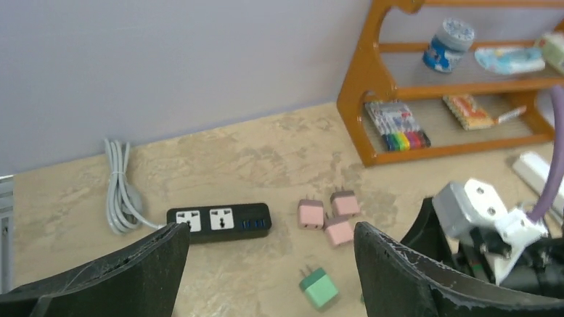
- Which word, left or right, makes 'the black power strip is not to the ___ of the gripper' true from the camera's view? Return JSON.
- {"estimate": "right"}
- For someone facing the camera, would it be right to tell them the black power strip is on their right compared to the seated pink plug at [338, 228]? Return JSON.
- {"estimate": "yes"}
